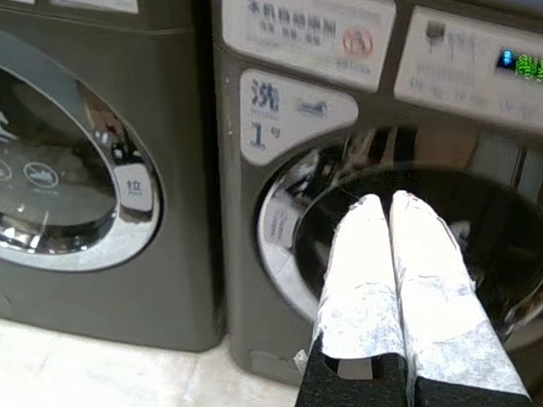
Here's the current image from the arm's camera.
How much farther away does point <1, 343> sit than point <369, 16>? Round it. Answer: about 78 centimeters
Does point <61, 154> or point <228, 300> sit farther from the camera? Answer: point <228, 300>
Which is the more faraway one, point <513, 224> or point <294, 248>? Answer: point <294, 248>
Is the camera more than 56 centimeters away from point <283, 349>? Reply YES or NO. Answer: YES
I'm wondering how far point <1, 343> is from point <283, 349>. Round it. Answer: about 68 centimeters
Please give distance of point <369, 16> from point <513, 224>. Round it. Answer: about 37 centimeters
